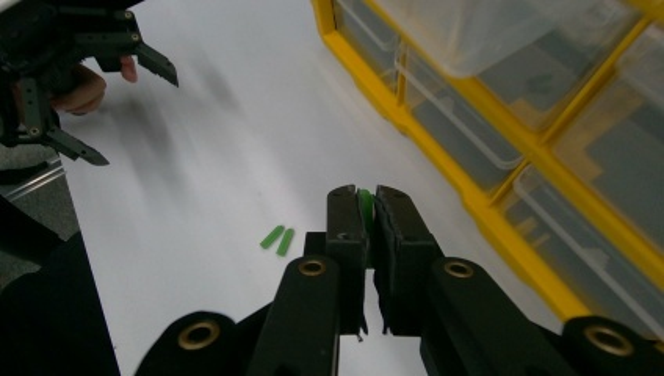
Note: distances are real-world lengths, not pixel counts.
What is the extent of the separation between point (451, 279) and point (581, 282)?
0.708 ft

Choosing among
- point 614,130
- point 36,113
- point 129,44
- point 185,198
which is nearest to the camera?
point 614,130

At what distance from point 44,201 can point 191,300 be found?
1.191 meters

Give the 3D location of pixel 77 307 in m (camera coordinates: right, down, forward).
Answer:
(-0.305, 0.145, 0.406)

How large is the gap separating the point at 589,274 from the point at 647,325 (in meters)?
0.037

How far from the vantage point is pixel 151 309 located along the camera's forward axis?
0.989ft

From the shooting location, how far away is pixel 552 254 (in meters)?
0.234

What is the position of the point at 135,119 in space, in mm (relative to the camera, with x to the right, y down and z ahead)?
(-226, -78, 391)

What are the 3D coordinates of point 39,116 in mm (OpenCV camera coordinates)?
(-224, -55, 260)

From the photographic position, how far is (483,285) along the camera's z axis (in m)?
0.063

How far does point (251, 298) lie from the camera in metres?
0.292

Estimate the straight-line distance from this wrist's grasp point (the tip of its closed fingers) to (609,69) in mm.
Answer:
109

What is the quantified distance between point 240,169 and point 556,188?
26.9 cm

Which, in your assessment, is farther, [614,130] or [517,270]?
[517,270]

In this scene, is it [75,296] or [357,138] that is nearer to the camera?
[357,138]

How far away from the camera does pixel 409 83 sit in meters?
0.282

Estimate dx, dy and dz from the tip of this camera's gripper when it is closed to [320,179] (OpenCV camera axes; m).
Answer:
(-0.020, -0.015, 0.215)

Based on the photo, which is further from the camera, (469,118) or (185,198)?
(185,198)

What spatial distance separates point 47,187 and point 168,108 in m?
1.102

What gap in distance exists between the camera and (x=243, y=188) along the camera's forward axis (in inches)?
13.23

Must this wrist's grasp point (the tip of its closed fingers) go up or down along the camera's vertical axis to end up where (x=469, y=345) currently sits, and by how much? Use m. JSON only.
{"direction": "down", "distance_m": 0.018}

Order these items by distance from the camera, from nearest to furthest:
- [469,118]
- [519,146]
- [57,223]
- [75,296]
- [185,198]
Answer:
[519,146] < [469,118] < [185,198] < [75,296] < [57,223]

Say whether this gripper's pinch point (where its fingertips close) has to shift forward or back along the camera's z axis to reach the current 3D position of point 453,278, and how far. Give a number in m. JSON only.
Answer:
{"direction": "back", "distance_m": 0.047}

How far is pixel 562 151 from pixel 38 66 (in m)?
0.367

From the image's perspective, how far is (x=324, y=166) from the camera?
332 millimetres

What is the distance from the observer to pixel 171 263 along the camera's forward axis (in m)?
0.315

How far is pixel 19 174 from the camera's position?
3.743 feet
